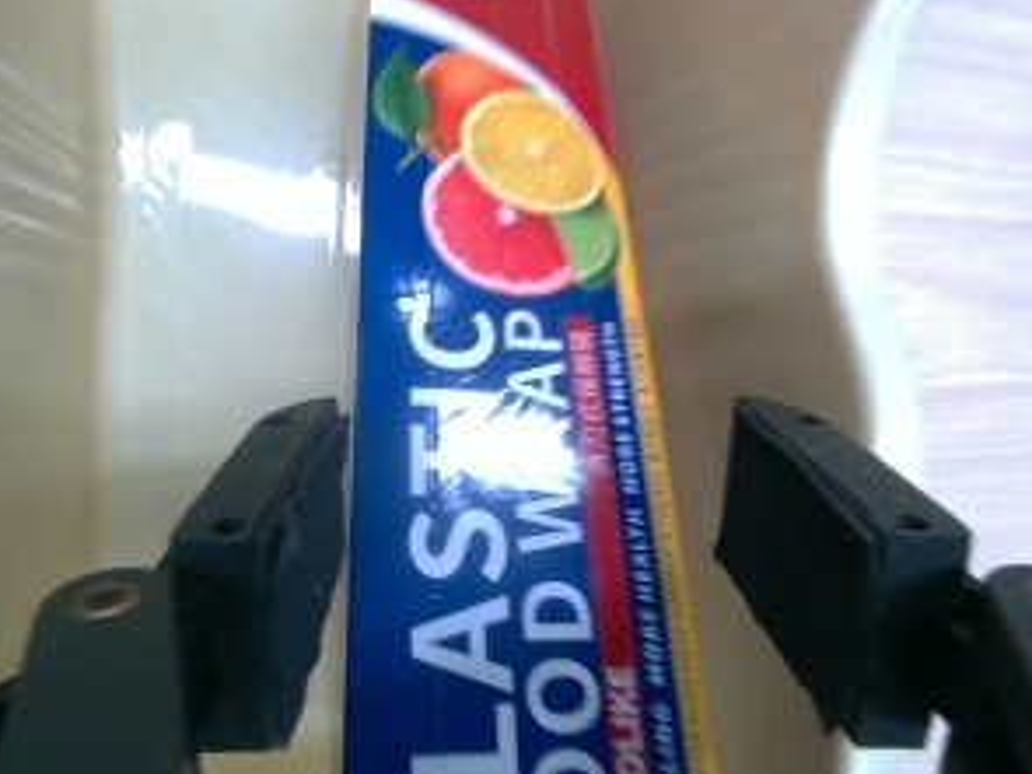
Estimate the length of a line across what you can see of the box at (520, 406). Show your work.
Real size ≈ 4.0 cm
Endpoints: (355, 406), (655, 406)
Apparent size = 655 - 355 = 300 px
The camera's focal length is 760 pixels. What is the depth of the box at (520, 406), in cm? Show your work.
Depth = focal length · real size / apparent size = 760 · 4.0 / 300 = 10.1 cm
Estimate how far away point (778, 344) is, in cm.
13.1
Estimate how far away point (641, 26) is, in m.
0.18
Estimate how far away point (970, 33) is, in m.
0.28
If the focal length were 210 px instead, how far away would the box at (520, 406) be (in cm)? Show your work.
Depth = focal length · real size / apparent size = 210 · 4.0 / 300 = 2.8 cm
